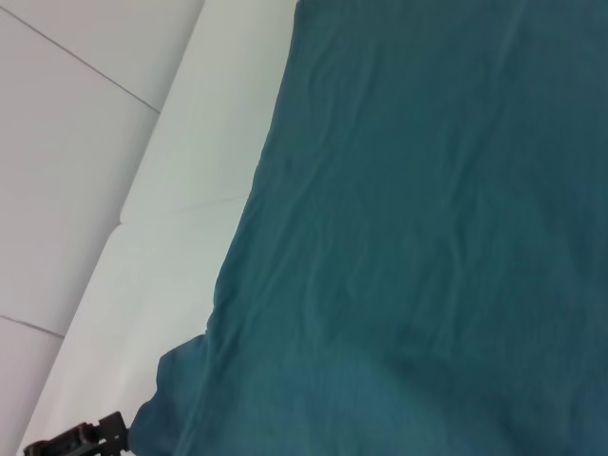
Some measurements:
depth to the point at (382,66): 54.5 centimeters
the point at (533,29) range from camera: 42.7 centimeters
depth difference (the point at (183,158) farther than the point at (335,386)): 37.3 centimeters
